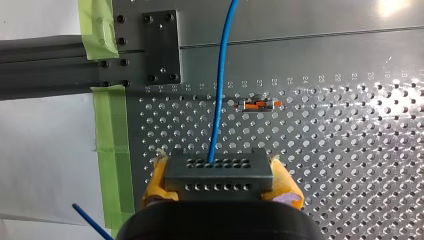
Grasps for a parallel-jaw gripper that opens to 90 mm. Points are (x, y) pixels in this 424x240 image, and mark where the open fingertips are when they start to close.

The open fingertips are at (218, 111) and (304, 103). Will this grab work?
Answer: Yes

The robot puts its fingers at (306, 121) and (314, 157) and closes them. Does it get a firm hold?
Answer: No

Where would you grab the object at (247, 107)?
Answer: [[259, 89], [261, 122]]

